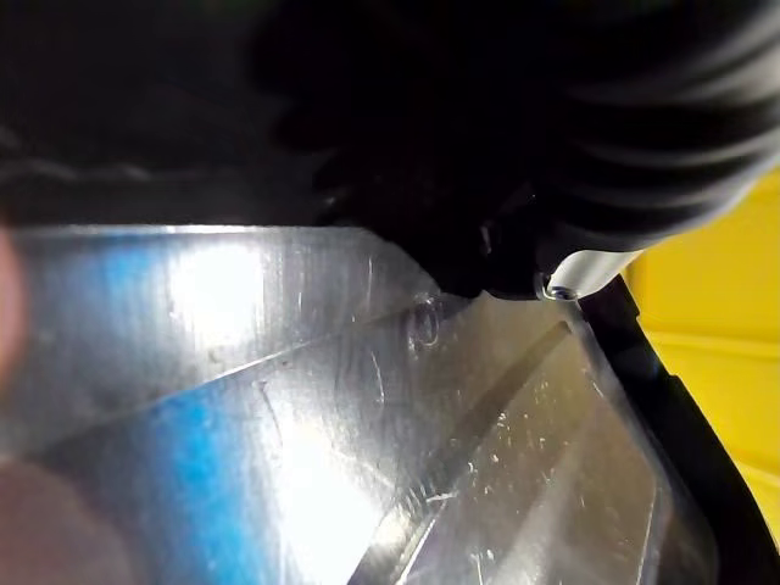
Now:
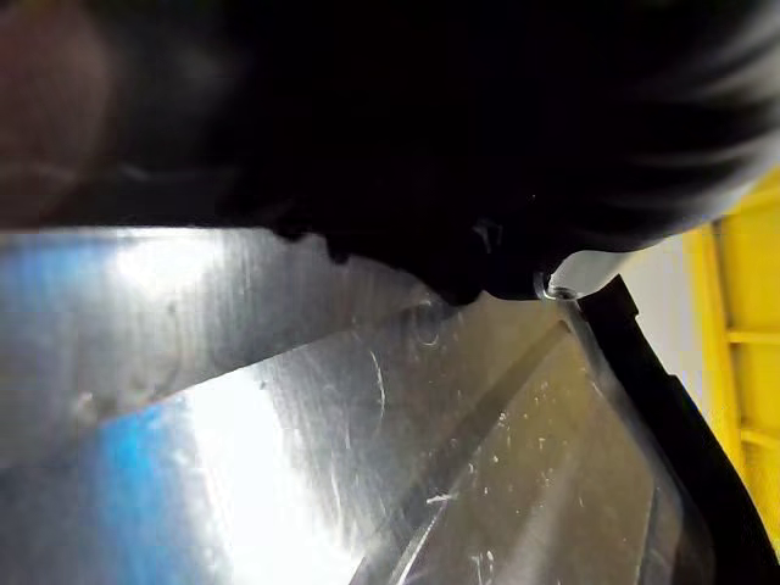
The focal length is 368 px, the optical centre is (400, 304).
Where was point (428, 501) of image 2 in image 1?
moved
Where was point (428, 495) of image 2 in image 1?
moved
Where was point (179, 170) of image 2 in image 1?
on the gripper
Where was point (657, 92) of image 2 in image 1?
on the gripper
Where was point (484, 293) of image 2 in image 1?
on the gripper
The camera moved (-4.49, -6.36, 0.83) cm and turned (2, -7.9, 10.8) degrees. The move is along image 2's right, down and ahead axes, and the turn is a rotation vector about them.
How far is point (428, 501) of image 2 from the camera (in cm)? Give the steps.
In image 1: it moved, so can't triangulate
Depth ≈ 7.7 cm
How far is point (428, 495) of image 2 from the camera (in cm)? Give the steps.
In image 1: it moved, so can't triangulate
Depth ≈ 7.8 cm
